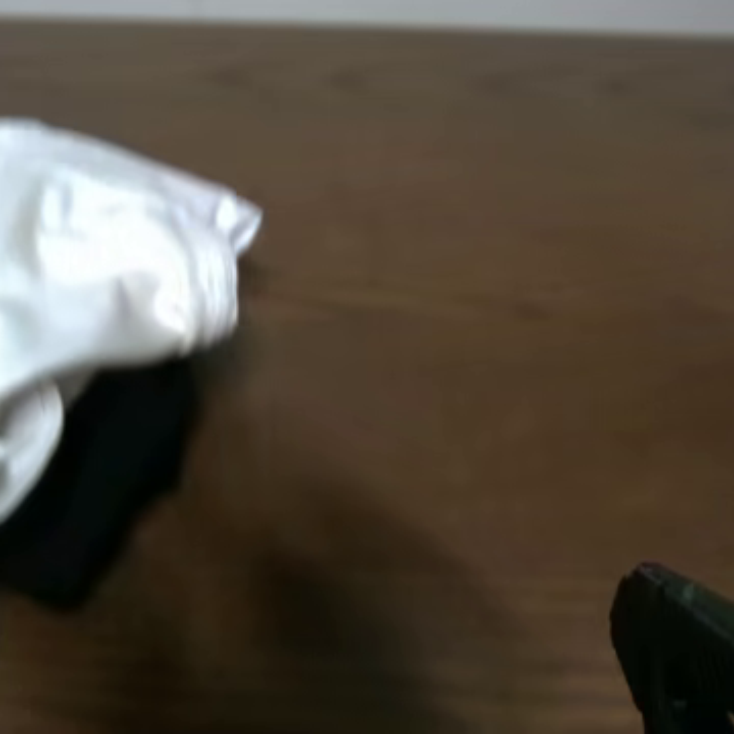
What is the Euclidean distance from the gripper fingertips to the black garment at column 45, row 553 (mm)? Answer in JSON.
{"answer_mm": 137}
